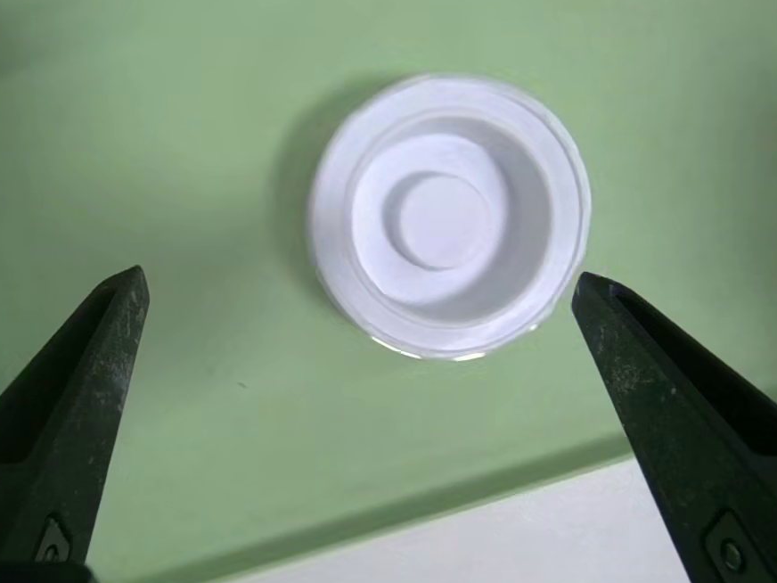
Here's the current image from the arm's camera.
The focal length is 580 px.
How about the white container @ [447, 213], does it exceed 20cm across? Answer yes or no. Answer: No
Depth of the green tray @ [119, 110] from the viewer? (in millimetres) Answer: Approx. 234mm
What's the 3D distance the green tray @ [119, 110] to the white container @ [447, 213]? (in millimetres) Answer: Approx. 139mm
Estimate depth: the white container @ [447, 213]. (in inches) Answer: Approx. 8.9in
